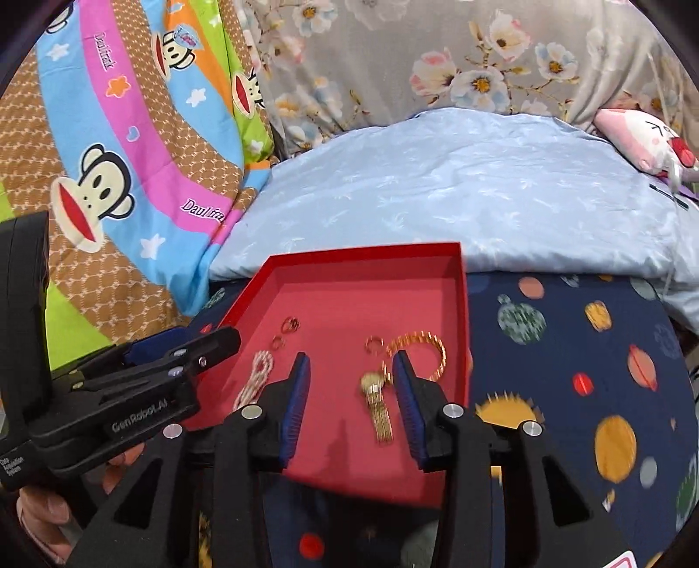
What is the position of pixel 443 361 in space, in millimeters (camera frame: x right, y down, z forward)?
(77, 57, 213)

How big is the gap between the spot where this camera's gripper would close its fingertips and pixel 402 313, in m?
0.160

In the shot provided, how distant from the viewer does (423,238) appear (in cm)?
31.7

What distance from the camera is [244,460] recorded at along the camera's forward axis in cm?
5.6

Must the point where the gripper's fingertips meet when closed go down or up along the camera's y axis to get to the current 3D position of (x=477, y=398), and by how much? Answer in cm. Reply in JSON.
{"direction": "down", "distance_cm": 4.6}

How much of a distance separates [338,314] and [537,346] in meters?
0.211

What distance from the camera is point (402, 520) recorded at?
0.132 metres

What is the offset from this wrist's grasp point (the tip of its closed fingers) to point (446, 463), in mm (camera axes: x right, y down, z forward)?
(26, 12, -66)

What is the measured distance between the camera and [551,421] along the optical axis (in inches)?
5.83

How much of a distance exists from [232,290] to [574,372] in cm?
46.4

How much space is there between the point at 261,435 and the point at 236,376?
0.750 feet

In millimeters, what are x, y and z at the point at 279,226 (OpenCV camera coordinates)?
(-121, -114, 439)

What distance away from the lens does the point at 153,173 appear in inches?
17.31

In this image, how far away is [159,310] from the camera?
36.0 centimetres

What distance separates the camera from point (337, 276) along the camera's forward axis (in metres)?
0.338

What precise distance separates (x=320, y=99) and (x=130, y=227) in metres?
0.837

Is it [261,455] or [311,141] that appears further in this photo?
[311,141]

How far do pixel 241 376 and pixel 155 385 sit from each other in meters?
0.199

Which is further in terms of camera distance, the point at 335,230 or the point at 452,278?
the point at 335,230

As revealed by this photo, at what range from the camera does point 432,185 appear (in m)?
0.428

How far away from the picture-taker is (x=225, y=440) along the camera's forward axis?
0.062 m

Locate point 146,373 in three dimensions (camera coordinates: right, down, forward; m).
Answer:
(-0.085, 0.033, 0.085)

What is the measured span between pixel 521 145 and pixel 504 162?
7.59 inches

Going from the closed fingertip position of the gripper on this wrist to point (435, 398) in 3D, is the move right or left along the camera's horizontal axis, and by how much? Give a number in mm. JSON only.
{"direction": "right", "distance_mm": 28}

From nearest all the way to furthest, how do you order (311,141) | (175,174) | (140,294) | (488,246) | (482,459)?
(482,459), (488,246), (140,294), (175,174), (311,141)

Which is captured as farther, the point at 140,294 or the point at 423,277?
the point at 140,294

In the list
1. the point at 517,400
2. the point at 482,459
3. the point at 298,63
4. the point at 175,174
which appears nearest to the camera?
the point at 482,459
